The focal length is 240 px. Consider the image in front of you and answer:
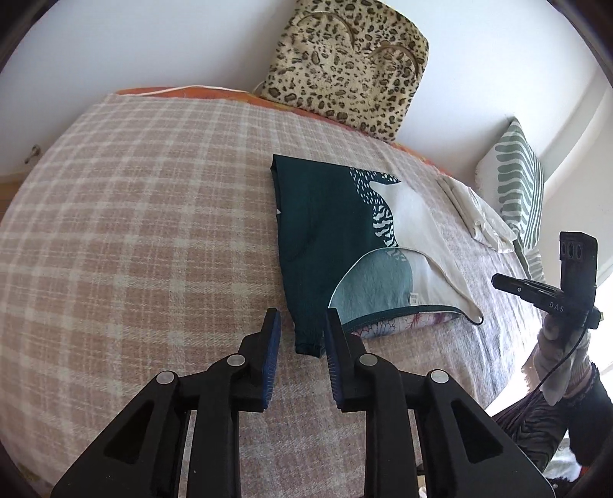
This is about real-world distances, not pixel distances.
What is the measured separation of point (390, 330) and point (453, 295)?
0.11 meters

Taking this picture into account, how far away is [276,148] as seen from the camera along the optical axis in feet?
0.99

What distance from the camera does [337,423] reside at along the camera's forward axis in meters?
0.14

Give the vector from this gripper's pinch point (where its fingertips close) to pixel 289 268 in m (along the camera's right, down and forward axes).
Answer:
(-0.010, -0.023, 0.051)

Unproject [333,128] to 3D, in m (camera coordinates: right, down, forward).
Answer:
(0.062, -0.256, 0.427)

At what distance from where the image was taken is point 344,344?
0.09m

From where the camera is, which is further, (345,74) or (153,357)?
(345,74)

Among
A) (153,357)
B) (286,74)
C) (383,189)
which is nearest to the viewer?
(153,357)

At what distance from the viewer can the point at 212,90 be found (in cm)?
37.7

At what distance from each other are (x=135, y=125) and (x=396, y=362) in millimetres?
436

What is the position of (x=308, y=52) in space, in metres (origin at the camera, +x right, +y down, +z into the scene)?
(0.014, -0.430, 0.365)

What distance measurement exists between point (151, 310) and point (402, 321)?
0.20 metres

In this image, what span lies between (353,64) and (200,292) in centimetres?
55.3

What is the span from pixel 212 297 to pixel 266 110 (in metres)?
0.37

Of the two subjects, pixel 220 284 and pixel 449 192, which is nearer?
pixel 220 284

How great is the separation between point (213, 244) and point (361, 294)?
12.6 centimetres

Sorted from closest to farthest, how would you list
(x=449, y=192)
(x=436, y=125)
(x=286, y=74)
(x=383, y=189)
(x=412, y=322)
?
(x=412, y=322) → (x=383, y=189) → (x=286, y=74) → (x=449, y=192) → (x=436, y=125)

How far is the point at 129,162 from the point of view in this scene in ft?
0.66

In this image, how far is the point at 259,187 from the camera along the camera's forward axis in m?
0.24

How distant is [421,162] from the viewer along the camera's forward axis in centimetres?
54.5

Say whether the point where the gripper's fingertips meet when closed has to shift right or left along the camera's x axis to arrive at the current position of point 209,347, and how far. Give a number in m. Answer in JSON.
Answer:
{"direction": "left", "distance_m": 0.062}

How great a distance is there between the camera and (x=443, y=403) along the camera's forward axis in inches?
1.92

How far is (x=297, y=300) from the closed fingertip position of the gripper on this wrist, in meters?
0.03

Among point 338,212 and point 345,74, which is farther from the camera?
point 345,74

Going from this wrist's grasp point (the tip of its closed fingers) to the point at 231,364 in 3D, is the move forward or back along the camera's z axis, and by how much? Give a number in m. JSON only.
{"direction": "back", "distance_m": 0.060}

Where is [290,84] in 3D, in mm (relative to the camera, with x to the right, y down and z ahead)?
(-24, -362, 406)

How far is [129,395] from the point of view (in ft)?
0.32
